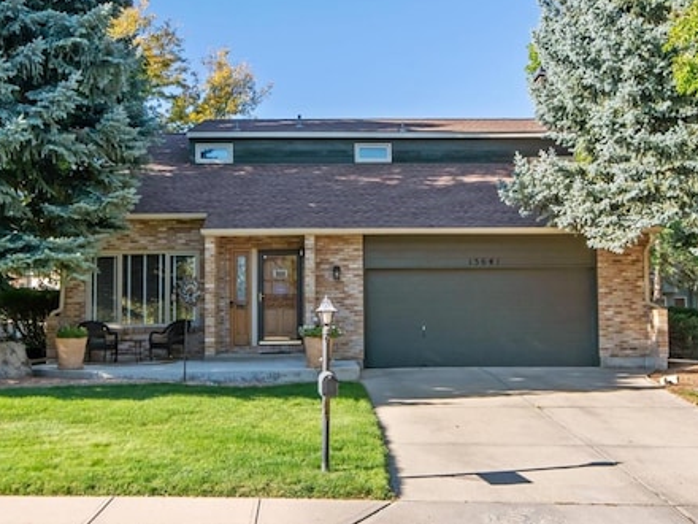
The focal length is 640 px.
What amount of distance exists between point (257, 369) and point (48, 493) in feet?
19.0

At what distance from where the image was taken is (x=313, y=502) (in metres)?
5.55

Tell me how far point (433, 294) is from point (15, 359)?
8.17m

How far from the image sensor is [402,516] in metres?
5.32

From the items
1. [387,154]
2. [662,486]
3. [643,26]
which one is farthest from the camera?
[387,154]

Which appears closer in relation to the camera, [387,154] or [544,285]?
[544,285]

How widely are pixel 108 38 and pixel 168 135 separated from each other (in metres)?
8.20

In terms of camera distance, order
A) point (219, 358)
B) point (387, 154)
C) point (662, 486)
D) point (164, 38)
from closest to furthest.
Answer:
point (662, 486) → point (219, 358) → point (387, 154) → point (164, 38)

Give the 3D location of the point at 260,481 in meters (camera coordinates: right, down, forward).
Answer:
(-0.81, 2.03, 5.89)

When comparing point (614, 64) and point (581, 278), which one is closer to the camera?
point (614, 64)

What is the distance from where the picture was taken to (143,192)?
47.0ft

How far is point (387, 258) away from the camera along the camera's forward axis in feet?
45.1

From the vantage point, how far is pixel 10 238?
996 cm

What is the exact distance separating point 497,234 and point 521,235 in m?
0.53

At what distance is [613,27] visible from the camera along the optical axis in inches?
450

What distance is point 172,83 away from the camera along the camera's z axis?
82.5 ft

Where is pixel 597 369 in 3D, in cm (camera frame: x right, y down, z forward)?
(516, 223, 1341)

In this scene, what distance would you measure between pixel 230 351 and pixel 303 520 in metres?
8.64

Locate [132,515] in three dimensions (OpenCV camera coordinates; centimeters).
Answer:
(-178, 208, 521)

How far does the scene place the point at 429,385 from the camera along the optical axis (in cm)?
1151

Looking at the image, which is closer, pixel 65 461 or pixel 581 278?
pixel 65 461

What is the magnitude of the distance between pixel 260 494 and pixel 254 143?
39.6 ft

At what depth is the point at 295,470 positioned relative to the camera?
243 inches
